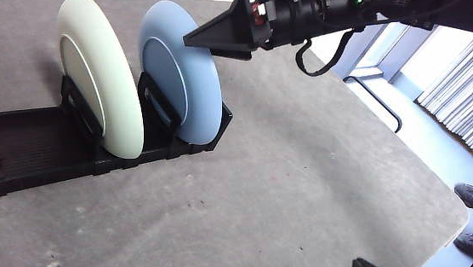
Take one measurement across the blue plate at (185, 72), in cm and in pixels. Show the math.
True size: about 18.5 cm
Edge pixels: (151, 8), (214, 138)
Apparent size = sqrt((214 - 151)^2 + (138 - 8)^2) = 144 px
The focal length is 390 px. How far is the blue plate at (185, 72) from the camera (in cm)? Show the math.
Distance from the camera = focal length * true size / apparent size = 390 * 18.5 / 144 = 50.1 cm
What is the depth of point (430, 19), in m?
0.376
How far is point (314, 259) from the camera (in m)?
0.578
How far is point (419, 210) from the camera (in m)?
0.782
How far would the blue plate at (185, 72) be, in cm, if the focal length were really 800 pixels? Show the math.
Distance from the camera = focal length * true size / apparent size = 800 * 18.5 / 144 = 102.8 cm
